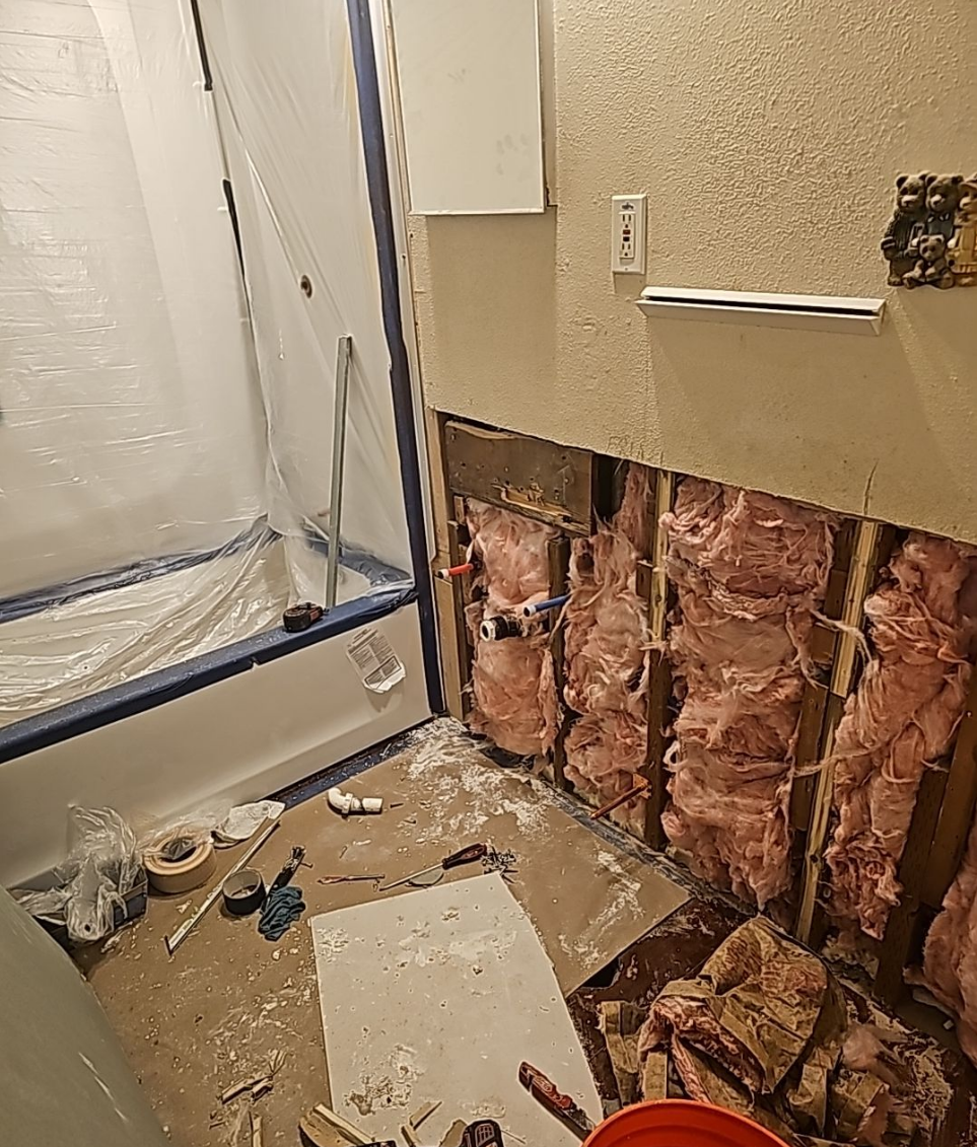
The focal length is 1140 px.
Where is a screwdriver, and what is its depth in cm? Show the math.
Pixel: (444, 864)
Edge pixels: (378, 890), (487, 847)
Span in the image = sqrt((487 - 378)^2 + (890 - 847)^2) = 117 px
Physical span: about 22.5 cm
Distance = focal length * physical span / span in the image = 1140 * 22.5 / 117 = 219.2 cm
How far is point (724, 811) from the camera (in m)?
1.997
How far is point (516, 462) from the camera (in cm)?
215.1
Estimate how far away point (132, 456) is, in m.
2.680
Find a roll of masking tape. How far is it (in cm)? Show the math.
Pixel: (182, 869)
Edge pixels: (149, 880), (216, 859)
Span in the image = sqrt((216 - 149)^2 + (880 - 859)^2) = 70 px
Physical span: about 13.3 cm
Distance = focal length * physical span / span in the image = 1140 * 13.3 / 70 = 216.6 cm
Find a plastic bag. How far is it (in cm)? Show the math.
Pixel: (89, 875)
Edge pixels: (68, 934), (115, 811)
Span in the image = sqrt((115 - 68)^2 + (934 - 811)^2) = 132 px
Physical span: about 24.2 cm
Distance = focal length * physical span / span in the image = 1140 * 24.2 / 132 = 209.0 cm
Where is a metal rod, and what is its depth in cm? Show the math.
Pixel: (337, 463)
Edge pixels: (330, 607), (343, 335)
Span in the image = sqrt((343 - 330)^2 + (607 - 335)^2) = 272 px
Physical span: about 59.0 cm
Distance = focal length * physical span / span in the image = 1140 * 59.0 / 272 = 247.3 cm
